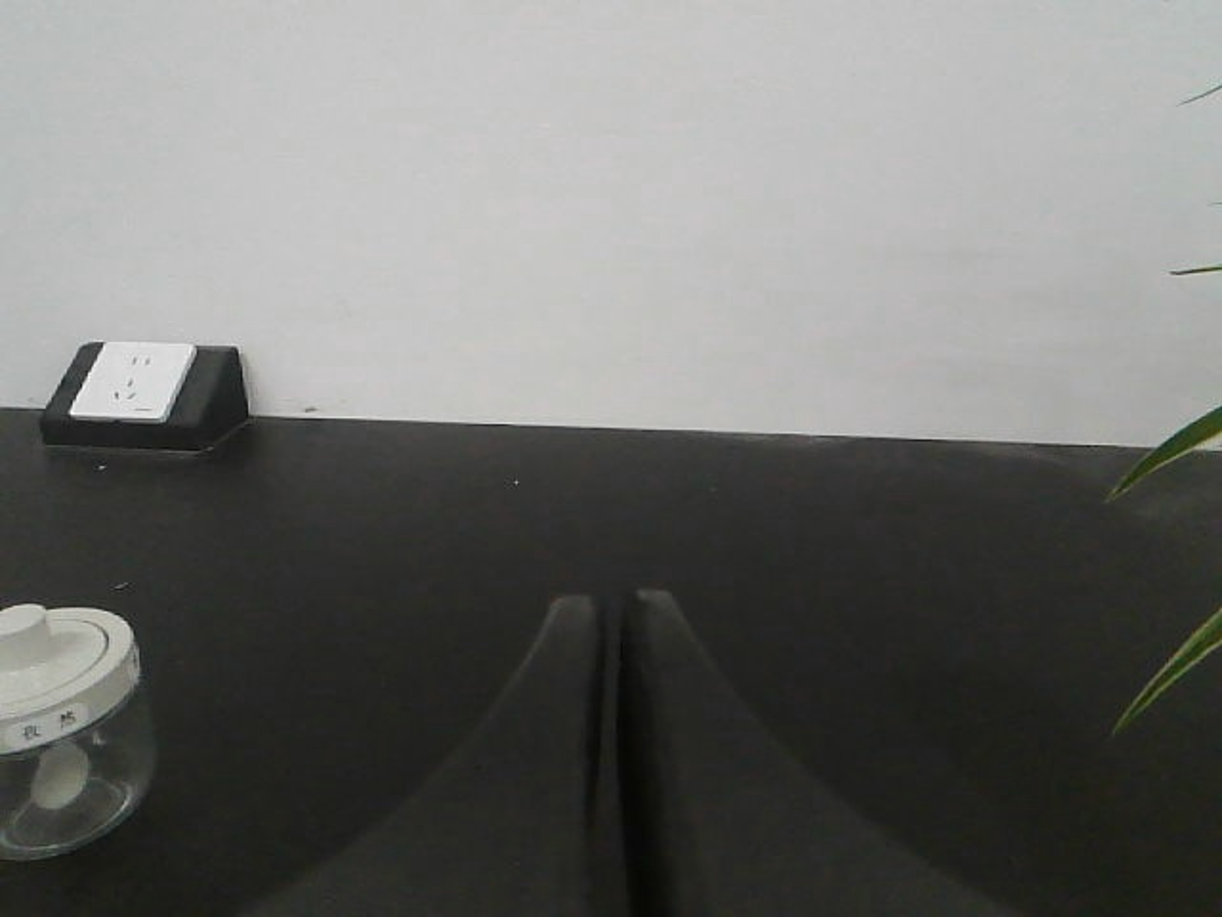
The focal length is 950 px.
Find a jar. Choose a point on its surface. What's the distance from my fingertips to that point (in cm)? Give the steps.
Where the fingertips would meet: pixel (613, 663), depth ≈ 12.0 cm
Jar: pixel (79, 753), depth ≈ 39.3 cm
Ahead = object depth − fingertip depth = 39.3 − 12.0 = 27.3 cm
Right of the fingertips ≈ -22.0 cm
Down from the fingertips ≈ 10.5 cm
Total distance = √(ahead² + right² + down²) = √(27.3² + (-22.0)² + 10.5²) = 36.6 cm
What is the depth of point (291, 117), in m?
0.79
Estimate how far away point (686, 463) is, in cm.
80.5
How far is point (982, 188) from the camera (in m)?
0.78
